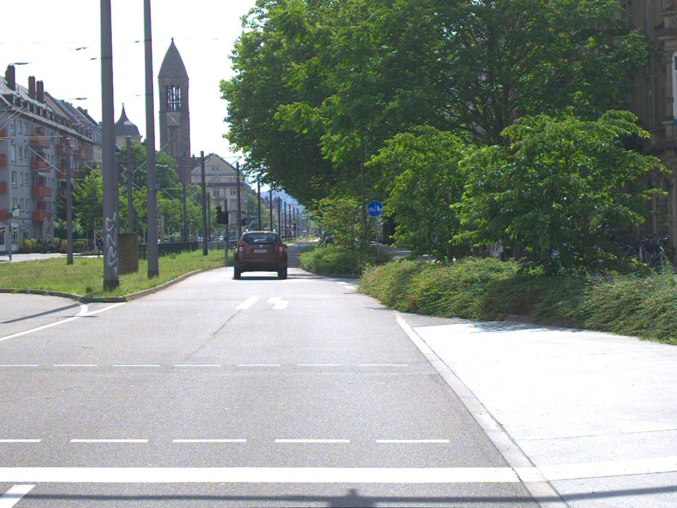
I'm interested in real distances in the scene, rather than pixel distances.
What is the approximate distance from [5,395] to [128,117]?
2209cm

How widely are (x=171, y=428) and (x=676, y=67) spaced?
153 feet

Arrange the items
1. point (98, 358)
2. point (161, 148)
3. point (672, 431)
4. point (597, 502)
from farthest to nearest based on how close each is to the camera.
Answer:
point (161, 148) → point (98, 358) → point (672, 431) → point (597, 502)

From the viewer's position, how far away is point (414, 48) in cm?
5556

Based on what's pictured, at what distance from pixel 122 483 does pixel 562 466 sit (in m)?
2.77

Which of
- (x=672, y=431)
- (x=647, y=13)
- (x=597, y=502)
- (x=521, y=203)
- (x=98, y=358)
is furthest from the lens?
(x=647, y=13)

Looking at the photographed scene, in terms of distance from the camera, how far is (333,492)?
8273mm

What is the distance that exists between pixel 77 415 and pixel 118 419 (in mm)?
440

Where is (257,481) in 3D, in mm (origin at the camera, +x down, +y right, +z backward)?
(1345, -484, -8641)

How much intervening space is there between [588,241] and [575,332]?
3642 mm

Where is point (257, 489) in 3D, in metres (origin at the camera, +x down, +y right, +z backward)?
(1.36, -0.47, -8.45)

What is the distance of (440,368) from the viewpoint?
15780mm

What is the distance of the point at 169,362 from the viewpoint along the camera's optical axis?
16.6 metres

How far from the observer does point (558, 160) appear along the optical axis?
81.5ft

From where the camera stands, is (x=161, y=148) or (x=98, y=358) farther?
(x=161, y=148)

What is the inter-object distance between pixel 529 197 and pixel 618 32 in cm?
3895

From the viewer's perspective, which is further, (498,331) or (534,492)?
(498,331)

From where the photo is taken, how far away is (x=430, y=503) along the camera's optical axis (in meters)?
8.00

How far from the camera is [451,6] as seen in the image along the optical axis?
51.2m

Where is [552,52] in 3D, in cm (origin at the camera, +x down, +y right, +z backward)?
(-803, 856, -5799)

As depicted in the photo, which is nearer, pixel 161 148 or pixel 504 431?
pixel 504 431

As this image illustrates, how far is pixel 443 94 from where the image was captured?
167 ft

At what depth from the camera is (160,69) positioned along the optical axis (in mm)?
44333
